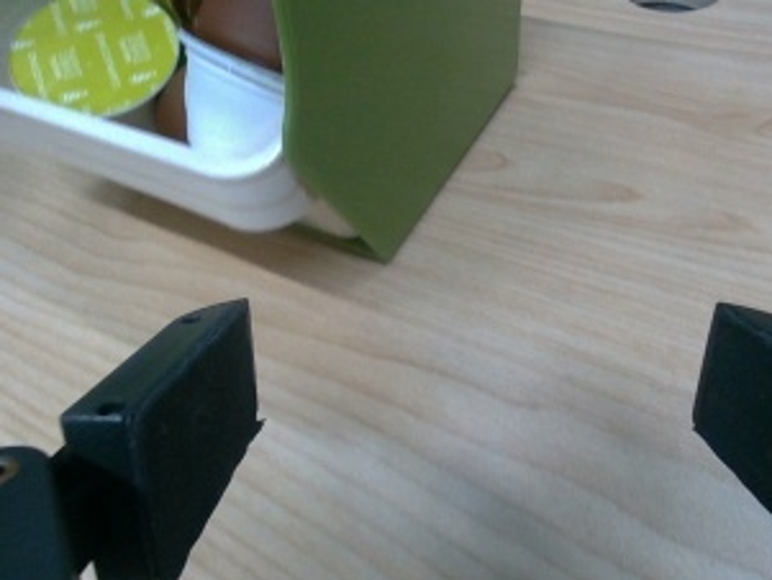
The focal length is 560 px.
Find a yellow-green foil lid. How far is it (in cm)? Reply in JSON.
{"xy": [93, 55], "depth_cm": 17.8}
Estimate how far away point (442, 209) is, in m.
0.204
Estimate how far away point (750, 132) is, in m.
0.217
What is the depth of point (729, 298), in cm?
17.0
